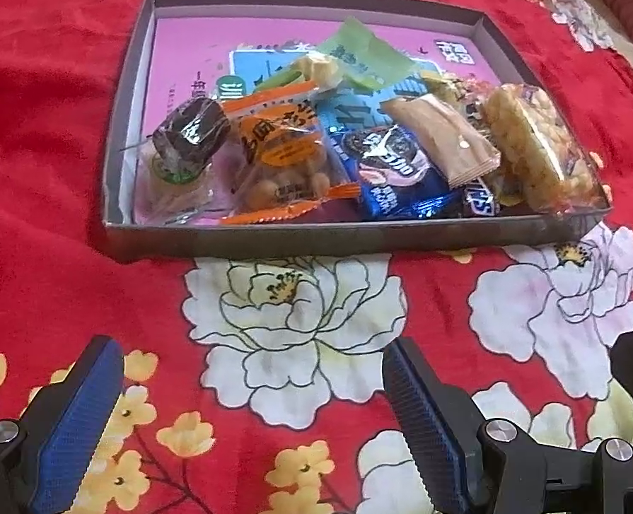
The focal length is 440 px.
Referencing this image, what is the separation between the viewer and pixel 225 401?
0.18 m

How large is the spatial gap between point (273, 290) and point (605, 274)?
222 millimetres

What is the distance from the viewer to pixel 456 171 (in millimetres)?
224

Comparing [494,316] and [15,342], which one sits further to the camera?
[494,316]

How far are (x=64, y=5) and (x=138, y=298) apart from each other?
11.23 inches

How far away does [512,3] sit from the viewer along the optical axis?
41.4cm

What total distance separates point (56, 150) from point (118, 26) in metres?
0.13

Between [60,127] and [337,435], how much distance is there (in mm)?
233

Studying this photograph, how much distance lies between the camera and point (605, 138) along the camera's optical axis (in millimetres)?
336

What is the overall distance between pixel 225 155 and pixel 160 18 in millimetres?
177

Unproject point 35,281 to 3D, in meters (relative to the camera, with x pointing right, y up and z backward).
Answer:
(-0.130, -0.014, -0.172)

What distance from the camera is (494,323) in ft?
0.74

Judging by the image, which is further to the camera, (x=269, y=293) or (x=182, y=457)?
(x=269, y=293)

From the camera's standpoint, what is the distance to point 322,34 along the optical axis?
31.8cm

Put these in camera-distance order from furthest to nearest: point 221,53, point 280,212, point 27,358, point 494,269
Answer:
1. point 221,53
2. point 494,269
3. point 280,212
4. point 27,358

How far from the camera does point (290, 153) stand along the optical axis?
206 mm

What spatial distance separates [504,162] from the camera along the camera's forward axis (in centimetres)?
24.7

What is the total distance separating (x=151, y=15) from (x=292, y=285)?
239mm

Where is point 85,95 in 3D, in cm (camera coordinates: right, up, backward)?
(-14.5, 10.3, -23.5)

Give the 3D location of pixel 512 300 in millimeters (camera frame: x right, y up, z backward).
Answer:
(113, -26, -232)

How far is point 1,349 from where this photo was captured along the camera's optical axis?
15.6 centimetres

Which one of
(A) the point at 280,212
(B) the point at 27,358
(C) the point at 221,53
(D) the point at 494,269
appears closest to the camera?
(B) the point at 27,358

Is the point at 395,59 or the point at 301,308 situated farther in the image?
the point at 395,59
